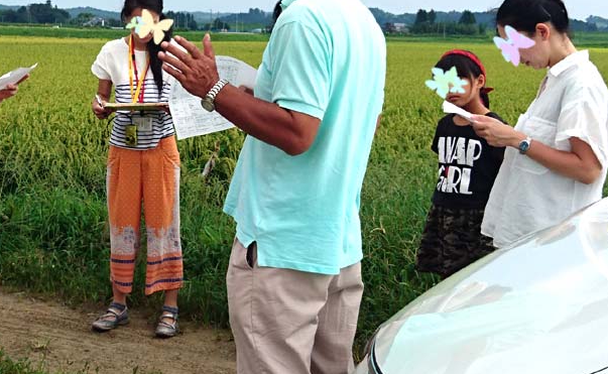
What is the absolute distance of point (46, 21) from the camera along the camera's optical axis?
74.3ft

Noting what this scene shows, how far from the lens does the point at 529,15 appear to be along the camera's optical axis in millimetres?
3641

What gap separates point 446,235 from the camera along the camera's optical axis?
4248 mm

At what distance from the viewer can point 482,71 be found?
13.3 ft

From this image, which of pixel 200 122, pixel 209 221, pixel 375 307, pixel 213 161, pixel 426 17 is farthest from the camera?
pixel 426 17

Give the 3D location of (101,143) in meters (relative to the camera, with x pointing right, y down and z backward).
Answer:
(-1.93, -0.41, -8.98)

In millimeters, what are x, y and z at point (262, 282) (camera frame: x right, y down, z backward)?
(-117, 268, -2678)

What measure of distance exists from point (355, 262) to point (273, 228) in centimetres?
35

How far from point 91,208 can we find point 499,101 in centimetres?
1145

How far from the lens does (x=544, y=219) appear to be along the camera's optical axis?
3.61 m

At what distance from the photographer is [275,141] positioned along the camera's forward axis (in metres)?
2.52

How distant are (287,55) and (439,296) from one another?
742 millimetres

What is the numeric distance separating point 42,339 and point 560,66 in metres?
2.90

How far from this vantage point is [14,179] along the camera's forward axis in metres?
7.79

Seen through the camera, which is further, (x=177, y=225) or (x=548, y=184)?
(x=177, y=225)

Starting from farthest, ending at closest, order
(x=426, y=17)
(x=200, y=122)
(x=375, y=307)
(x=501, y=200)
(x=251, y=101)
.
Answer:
(x=426, y=17) > (x=375, y=307) > (x=501, y=200) > (x=200, y=122) > (x=251, y=101)

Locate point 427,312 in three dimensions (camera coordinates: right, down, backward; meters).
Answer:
(0.28, 0.28, -2.20)

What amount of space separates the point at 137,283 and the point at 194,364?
3.58 ft

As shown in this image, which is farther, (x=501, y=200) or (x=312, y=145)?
(x=501, y=200)

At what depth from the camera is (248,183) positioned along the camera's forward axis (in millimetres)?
2747

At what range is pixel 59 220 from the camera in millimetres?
6265

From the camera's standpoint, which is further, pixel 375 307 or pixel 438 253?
pixel 375 307

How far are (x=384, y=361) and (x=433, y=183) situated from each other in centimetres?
540
